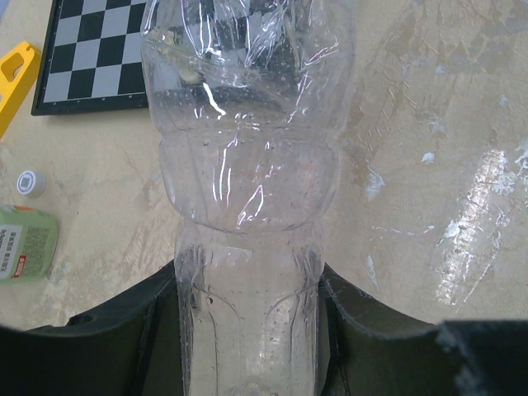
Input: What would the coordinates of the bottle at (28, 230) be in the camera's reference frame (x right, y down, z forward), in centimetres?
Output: (-24.4, 3.0, 32.2)
